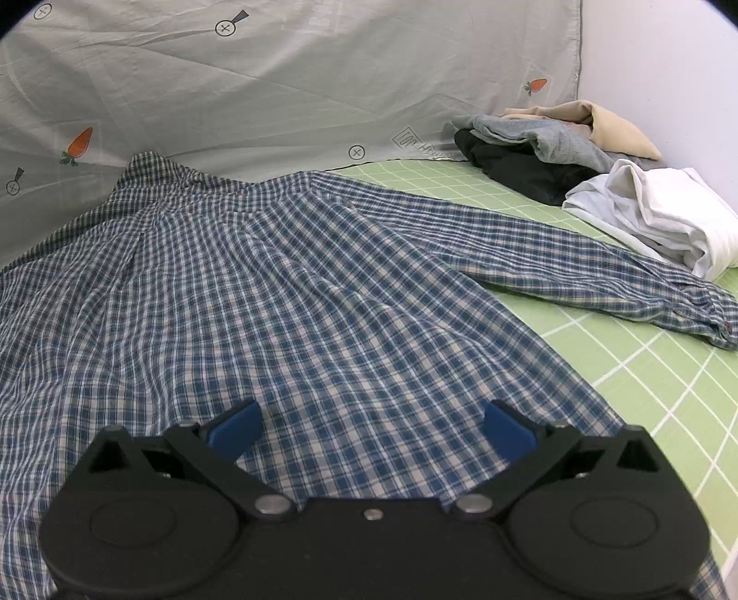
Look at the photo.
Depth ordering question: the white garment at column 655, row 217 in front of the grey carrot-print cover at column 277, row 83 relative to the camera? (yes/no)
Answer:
yes
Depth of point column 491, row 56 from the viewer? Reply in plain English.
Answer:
Point column 491, row 56 sits about 18.8 inches away.
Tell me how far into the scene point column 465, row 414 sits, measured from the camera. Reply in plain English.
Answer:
Its depth is about 5.8 inches.
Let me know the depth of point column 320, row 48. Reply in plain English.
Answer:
14.7 inches from the camera.
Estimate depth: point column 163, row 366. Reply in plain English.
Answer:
About 6.0 inches.
